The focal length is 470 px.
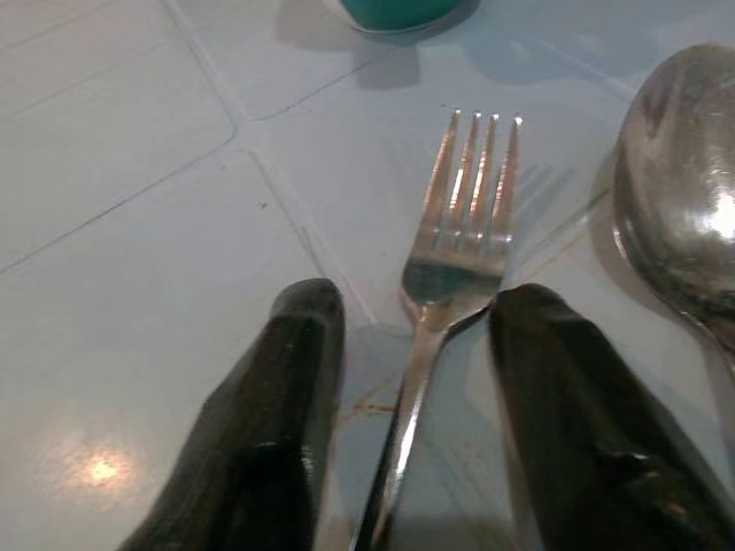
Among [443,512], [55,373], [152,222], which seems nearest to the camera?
[443,512]

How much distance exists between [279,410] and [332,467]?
0.030 meters

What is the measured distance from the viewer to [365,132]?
0.474 ft

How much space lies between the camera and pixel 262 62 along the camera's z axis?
17.5cm

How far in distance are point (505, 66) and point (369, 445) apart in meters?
0.126

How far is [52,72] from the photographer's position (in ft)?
0.669

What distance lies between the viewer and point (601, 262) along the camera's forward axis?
0.109 m

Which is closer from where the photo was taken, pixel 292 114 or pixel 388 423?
pixel 388 423

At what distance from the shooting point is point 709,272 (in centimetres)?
9.0

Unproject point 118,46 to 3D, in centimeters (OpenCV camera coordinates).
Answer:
(-10.8, -9.8, 20.7)

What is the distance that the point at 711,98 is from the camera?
98 millimetres

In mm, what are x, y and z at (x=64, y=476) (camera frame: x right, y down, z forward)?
(-63, 44, 98)

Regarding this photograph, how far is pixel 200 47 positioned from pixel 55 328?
129 millimetres

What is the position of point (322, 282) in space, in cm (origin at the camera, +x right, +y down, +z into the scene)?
(-1.0, 0.3, 11.1)

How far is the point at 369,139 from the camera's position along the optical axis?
143mm

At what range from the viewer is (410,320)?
0.345 feet

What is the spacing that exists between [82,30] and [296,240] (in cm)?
18.8

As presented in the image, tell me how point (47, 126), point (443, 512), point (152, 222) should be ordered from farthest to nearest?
point (47, 126), point (152, 222), point (443, 512)

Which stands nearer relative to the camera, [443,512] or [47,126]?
[443,512]

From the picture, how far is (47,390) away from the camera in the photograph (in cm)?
11.1

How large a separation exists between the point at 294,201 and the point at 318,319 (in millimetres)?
53

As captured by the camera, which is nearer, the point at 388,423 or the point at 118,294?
the point at 388,423

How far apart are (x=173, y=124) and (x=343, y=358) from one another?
11.0 centimetres
